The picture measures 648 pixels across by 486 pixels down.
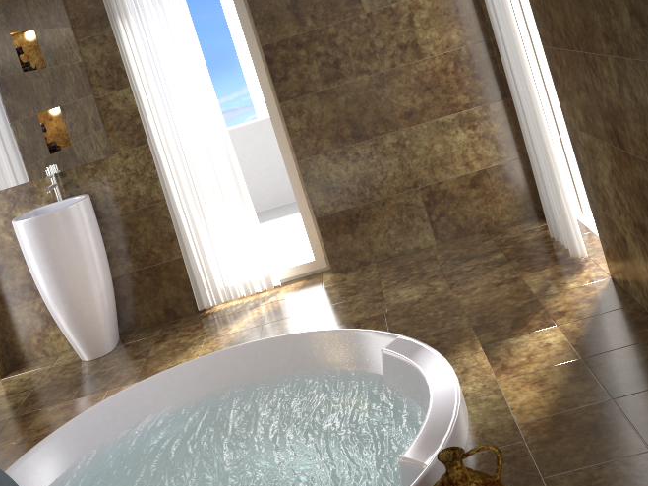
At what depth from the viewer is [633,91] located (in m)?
2.73

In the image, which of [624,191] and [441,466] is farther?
[624,191]

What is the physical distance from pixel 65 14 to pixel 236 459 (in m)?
2.90

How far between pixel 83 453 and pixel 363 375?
3.85 feet

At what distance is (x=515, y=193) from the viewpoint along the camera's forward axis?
5.07 metres

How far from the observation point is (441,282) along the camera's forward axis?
452cm

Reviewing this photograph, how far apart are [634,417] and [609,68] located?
1.11m

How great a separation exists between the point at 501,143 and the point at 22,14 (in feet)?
9.61

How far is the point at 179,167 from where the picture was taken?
16.5 ft

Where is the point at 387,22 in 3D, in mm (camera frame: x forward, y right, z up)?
(4814, 375, 1268)

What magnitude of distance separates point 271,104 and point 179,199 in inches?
31.0

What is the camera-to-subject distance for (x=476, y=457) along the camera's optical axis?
8.76ft

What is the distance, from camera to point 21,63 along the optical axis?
16.0 feet

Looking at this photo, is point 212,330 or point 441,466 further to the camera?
point 212,330

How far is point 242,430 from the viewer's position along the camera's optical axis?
3.40 meters

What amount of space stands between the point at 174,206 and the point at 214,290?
560 millimetres

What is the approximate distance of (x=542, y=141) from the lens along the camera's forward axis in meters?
4.11

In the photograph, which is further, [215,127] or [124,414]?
[215,127]

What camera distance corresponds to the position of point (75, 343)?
16.3ft

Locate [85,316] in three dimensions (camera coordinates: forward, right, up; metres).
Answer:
(4.87, -1.35, -0.41)

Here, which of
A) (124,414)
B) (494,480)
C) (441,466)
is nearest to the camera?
(494,480)

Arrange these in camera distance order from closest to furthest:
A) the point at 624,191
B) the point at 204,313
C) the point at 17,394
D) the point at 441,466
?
the point at 441,466 → the point at 624,191 → the point at 17,394 → the point at 204,313

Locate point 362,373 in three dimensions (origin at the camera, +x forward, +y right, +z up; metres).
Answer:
(3.57, 0.15, -0.51)
